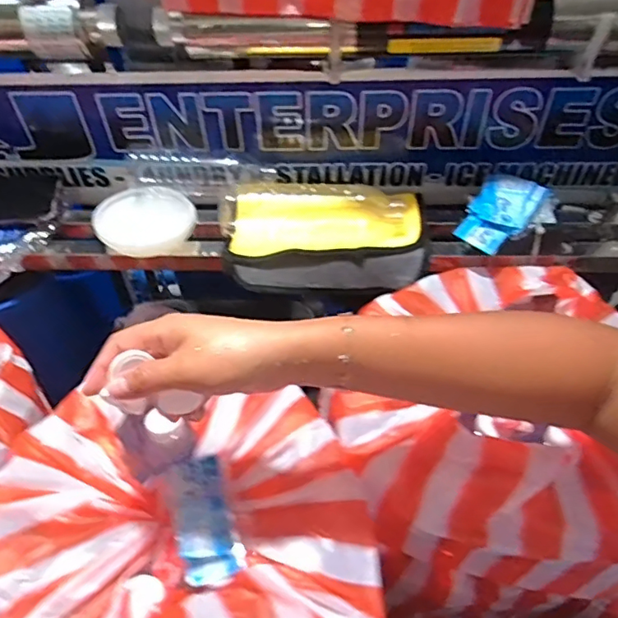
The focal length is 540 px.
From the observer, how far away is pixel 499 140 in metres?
0.629

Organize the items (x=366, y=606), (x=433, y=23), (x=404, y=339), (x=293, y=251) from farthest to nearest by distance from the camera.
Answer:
(x=293, y=251)
(x=433, y=23)
(x=366, y=606)
(x=404, y=339)

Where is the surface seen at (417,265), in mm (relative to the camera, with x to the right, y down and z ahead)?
(123, -49, 604)

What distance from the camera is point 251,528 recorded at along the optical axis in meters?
0.426

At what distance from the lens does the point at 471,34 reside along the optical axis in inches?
20.22

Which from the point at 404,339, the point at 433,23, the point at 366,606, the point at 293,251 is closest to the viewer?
the point at 404,339

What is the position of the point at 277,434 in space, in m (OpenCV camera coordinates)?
(-0.029, 0.114, 0.487)

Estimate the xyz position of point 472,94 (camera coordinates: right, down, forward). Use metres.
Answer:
(0.178, -0.234, 0.585)

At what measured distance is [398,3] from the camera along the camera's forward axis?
1.600 feet

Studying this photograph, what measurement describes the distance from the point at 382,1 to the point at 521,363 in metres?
0.351

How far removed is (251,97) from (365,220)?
0.620 feet

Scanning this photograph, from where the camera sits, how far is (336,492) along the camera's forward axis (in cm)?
45.7

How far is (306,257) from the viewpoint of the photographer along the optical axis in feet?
1.997

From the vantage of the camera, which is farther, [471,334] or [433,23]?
[433,23]

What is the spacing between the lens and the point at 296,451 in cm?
47.8

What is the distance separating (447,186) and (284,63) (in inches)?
10.03

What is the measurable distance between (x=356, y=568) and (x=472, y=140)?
481 millimetres

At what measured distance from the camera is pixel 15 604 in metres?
0.391

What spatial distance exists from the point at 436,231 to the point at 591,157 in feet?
0.672

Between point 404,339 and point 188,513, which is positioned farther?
point 188,513

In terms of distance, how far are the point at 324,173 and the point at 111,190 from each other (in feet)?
0.920

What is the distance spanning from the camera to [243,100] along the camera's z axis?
60.1 cm

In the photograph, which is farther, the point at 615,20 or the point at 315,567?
the point at 615,20
